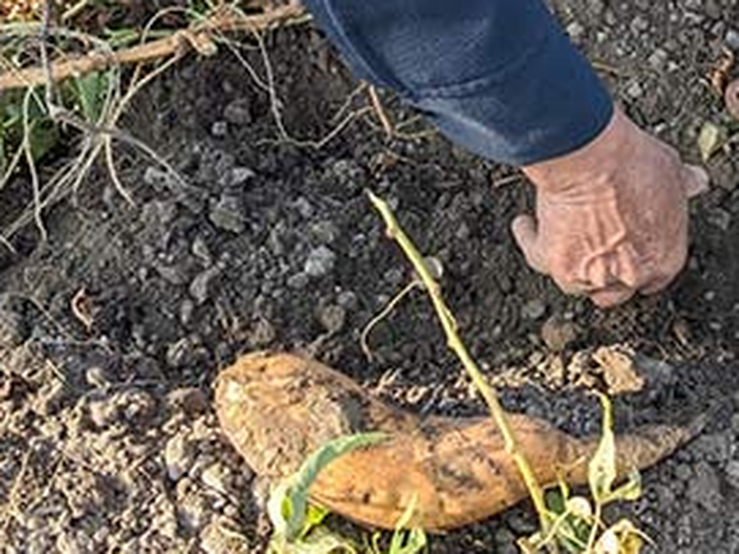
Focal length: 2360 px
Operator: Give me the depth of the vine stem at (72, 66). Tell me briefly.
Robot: Roughly 1.43 m.
